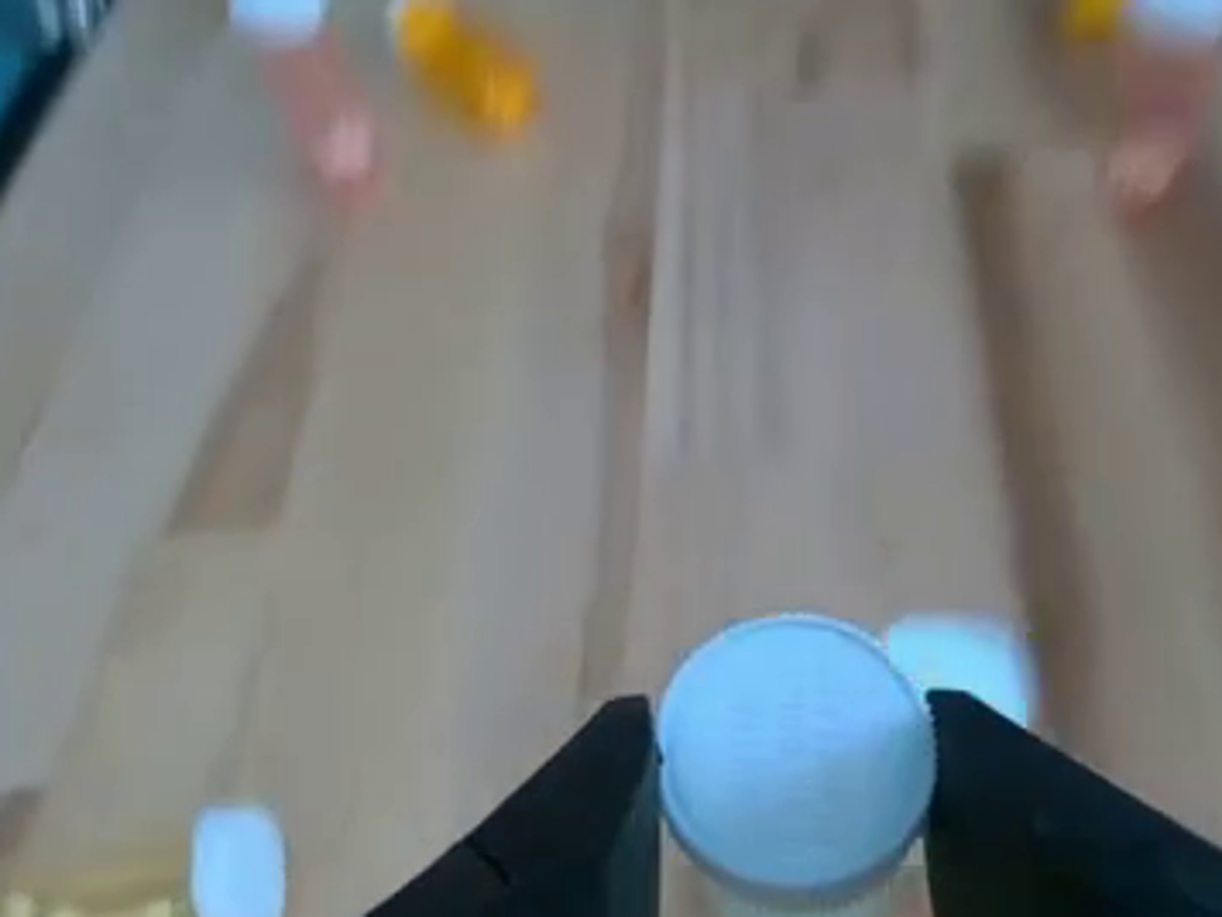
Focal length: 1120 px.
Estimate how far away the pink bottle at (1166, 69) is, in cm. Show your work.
Real size ≈ 2.6 cm
Edges: (1120, 54), (1218, 86)
Size in the image = √((1218 − 1120)² + (86 − 54)²) = 103 px
Distance from the camera = focal length × real size / size in the image = 1120 × 2.6 / 103 = 28.3 cm
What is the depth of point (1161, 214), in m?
0.32
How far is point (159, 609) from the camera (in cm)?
27.4
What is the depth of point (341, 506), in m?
0.29
